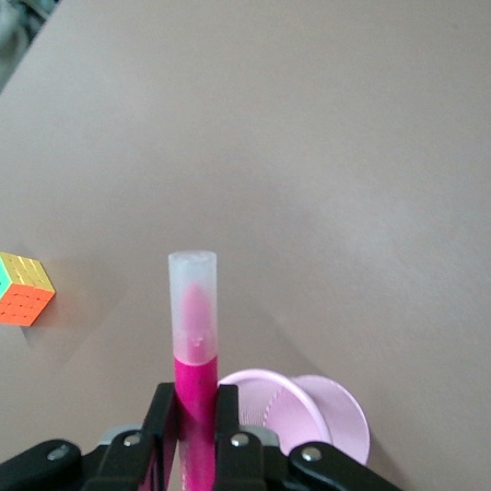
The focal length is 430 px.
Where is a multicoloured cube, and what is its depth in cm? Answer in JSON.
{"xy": [13, 290], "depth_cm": 46.8}
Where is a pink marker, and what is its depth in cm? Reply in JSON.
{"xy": [193, 268], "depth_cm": 13.3}
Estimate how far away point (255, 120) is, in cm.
40.8
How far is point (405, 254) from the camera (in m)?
0.311
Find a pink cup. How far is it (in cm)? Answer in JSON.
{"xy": [268, 399], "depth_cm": 32.6}
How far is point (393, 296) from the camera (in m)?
0.309
